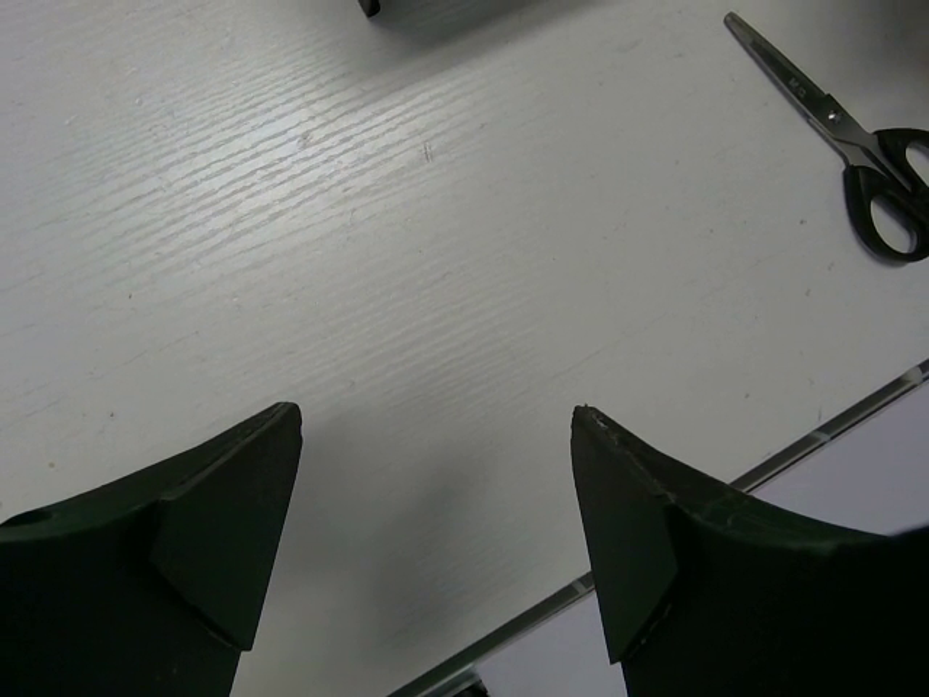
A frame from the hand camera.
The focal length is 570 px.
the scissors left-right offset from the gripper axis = 21.7 cm right
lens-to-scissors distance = 28.0 cm
